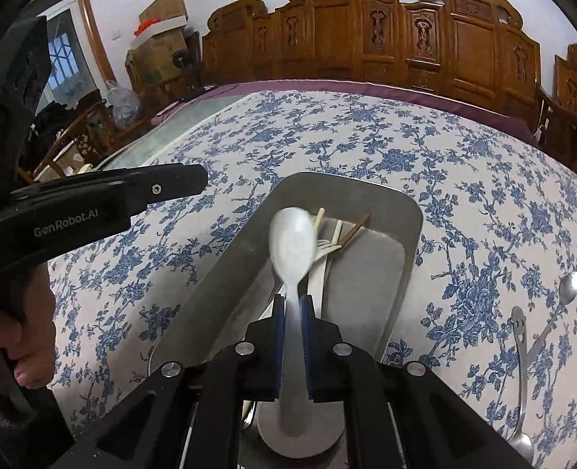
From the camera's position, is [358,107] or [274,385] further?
[358,107]

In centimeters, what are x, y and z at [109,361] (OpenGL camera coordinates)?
(-18.7, -12.9, -16.7)

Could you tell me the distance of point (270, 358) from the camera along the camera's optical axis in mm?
75

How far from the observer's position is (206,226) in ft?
0.88

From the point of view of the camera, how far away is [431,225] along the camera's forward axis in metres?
0.21

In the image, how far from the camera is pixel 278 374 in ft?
0.23

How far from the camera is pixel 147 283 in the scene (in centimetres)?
22.7

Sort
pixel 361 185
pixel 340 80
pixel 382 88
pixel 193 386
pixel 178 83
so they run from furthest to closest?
pixel 178 83 > pixel 340 80 > pixel 382 88 > pixel 361 185 > pixel 193 386

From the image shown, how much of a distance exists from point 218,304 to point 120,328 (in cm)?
13.7

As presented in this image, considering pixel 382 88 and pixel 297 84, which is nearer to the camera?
pixel 382 88

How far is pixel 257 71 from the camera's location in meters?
1.24

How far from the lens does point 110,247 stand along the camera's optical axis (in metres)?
0.28

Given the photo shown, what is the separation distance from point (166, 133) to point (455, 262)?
0.71m

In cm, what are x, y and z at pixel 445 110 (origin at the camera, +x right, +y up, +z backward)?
(57.4, 46.6, -64.4)

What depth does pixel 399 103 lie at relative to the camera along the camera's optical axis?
0.43 m

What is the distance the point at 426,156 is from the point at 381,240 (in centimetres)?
18.2

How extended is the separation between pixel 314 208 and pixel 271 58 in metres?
1.39

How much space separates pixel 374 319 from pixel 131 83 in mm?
2276

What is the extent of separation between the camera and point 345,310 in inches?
6.76

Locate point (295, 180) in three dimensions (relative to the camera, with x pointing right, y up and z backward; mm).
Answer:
(6, 48, -208)

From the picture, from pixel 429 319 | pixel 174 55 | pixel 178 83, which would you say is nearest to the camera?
pixel 429 319

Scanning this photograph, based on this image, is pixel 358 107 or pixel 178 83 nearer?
pixel 358 107

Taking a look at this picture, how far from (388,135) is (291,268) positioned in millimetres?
313
